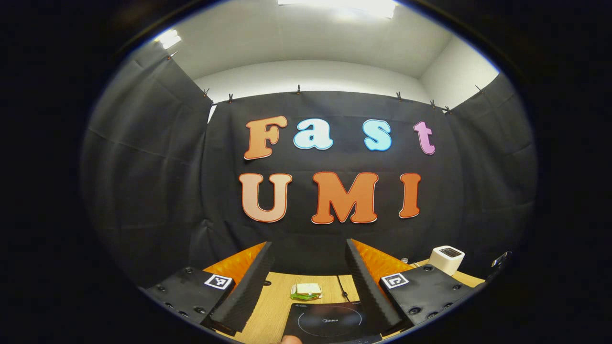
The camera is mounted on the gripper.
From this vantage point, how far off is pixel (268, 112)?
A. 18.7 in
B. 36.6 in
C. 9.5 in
B

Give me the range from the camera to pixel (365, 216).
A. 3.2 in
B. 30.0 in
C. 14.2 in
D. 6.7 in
B

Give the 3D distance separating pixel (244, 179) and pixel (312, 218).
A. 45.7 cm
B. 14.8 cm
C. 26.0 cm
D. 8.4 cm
A

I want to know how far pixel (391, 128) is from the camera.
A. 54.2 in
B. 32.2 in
B

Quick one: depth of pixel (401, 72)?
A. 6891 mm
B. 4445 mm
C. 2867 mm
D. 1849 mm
D

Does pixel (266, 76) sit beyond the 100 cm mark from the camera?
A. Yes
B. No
A

